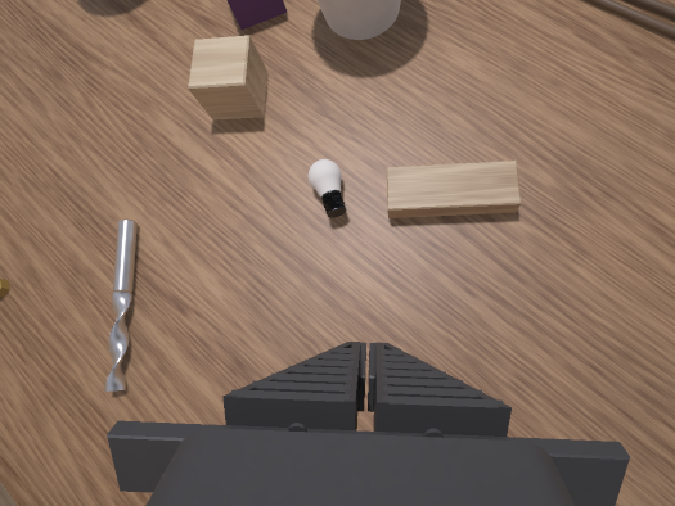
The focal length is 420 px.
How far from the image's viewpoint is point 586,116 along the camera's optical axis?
0.925ft

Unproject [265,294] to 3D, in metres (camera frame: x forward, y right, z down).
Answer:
(0.288, -0.048, 0.028)

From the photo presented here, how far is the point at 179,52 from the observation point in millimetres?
354

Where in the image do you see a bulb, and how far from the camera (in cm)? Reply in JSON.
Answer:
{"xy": [328, 186], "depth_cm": 27.9}

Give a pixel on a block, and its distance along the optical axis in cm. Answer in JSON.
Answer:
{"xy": [453, 189], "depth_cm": 26.7}

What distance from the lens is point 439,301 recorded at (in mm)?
267

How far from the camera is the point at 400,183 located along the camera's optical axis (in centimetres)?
27.4

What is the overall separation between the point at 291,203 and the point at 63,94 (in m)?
0.222

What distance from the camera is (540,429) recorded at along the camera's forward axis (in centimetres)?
23.9

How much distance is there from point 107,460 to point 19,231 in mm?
183

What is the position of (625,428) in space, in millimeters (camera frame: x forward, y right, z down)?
(231, 163, 99)

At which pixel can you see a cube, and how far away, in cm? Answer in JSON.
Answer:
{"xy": [228, 77], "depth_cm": 28.9}

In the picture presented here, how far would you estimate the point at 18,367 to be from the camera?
304mm

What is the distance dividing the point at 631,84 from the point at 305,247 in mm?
253

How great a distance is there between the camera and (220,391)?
27.6cm

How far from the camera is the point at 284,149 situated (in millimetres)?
314

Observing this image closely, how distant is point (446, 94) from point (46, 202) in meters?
0.311
